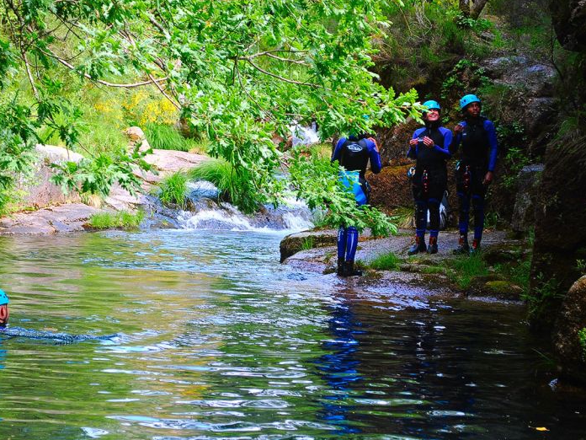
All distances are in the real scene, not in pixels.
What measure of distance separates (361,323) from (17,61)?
13.9 feet

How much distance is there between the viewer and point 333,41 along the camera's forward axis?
28.0 feet

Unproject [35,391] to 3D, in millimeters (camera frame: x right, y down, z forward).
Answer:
(-1654, 1102, 5137)

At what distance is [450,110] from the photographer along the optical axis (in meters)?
16.5

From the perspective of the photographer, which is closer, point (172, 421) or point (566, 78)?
point (172, 421)

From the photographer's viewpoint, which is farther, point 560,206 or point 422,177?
point 422,177

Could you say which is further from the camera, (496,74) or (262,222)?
(262,222)

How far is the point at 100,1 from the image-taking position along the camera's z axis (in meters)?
6.50

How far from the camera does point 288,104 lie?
8680mm

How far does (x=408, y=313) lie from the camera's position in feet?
29.6

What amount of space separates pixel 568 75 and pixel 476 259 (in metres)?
2.72

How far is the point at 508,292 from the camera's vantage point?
1034 cm

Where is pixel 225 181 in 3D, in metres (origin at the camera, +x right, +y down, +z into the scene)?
(-1.95, -1.10, 23.28)

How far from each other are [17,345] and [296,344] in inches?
94.0

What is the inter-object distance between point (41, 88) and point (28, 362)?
2.81m

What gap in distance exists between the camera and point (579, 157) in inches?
316

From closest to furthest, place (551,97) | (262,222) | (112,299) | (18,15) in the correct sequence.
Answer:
(18,15) < (112,299) < (551,97) < (262,222)

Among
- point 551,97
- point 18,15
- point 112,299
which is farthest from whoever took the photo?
point 551,97

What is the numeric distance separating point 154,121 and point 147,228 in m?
9.67

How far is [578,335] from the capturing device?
5.83 meters

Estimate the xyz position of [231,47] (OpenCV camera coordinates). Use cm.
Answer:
(-61, -172, 807)

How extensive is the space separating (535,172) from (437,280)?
2860mm

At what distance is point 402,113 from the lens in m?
8.99
